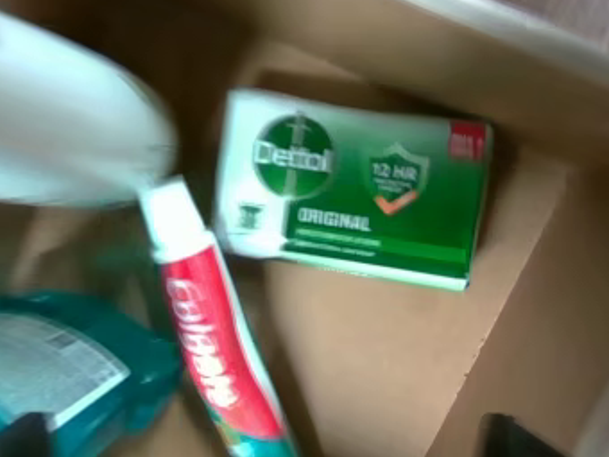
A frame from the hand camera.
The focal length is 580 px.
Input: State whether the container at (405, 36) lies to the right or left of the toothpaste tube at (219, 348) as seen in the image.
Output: Right.
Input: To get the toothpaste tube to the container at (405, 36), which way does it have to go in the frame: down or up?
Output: Up.
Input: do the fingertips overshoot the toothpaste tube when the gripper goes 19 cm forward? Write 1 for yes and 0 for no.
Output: 1
